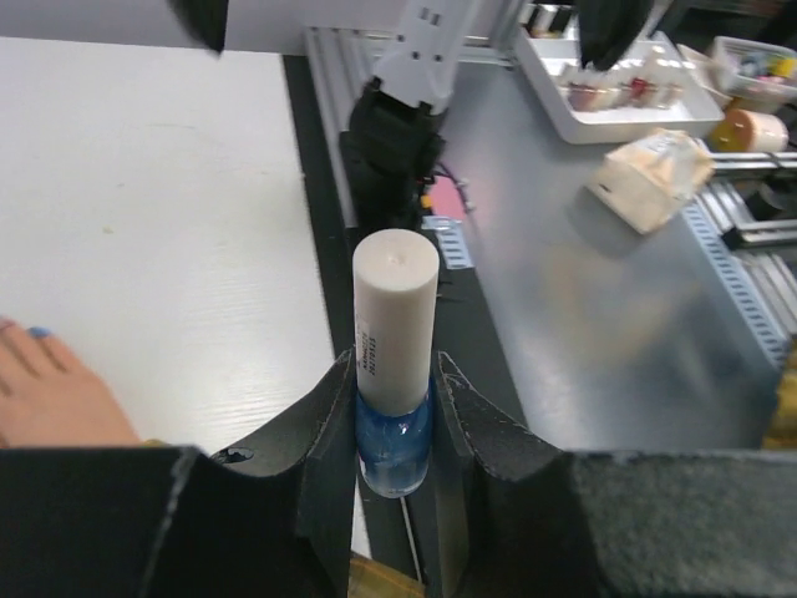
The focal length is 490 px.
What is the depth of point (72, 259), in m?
0.435
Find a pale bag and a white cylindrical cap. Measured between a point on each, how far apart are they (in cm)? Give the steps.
Pale bag: at (649, 177), depth ~ 57.3 cm
White cylindrical cap: at (396, 262), depth ~ 8.4 cm
Offset in the image plane ~ 32.8 cm
Depth offset = 57.3 - 8.4 = 48.9 cm
Total distance = sqrt(offset in the image plane**2 + depth offset**2) = sqrt(32.8**2 + 48.9**2) = 58.9 cm
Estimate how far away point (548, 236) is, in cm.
58.0
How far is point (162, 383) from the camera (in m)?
0.401
